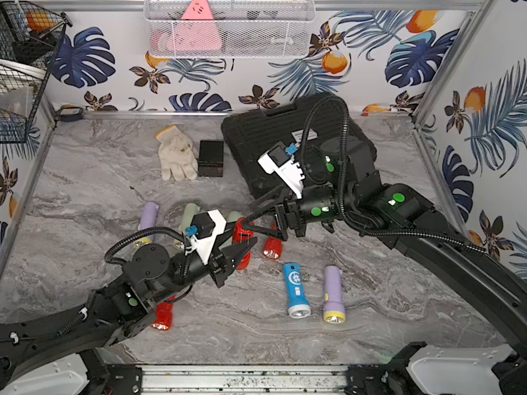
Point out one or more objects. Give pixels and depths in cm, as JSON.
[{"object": "white work glove", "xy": [178, 156], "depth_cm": 112.4}, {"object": "aluminium base rail", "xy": [164, 389], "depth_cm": 77.4}, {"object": "white wire shelf basket", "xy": [199, 24], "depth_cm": 93.9}, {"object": "pink triangle object", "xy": [190, 35], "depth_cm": 89.7}, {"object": "purple flashlight", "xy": [333, 311], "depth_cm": 83.4}, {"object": "small black box", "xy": [210, 152], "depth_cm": 109.9}]
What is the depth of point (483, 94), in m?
0.975
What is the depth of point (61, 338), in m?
0.506
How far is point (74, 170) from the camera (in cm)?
111.1
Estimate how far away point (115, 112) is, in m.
1.300
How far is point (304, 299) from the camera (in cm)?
86.1
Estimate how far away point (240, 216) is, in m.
0.981
